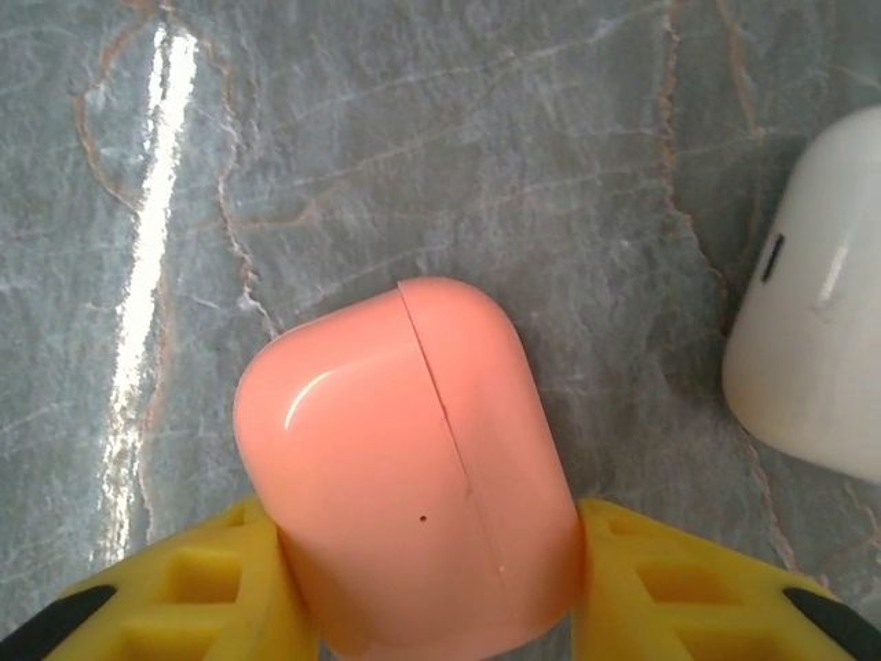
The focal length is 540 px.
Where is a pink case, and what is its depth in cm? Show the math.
Pixel: (395, 444)
Opposite edges: (283, 541), (547, 426)
Size in pixels = sqrt((547 - 283)^2 + (541 - 426)^2) = 288 px
Actual size: about 4.2 cm
Distance = focal length * actual size / size in pixels = 540 * 4.2 / 288 = 7.9 cm
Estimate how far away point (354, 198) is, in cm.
9.1
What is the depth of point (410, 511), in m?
0.07
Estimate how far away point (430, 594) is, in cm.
7.7
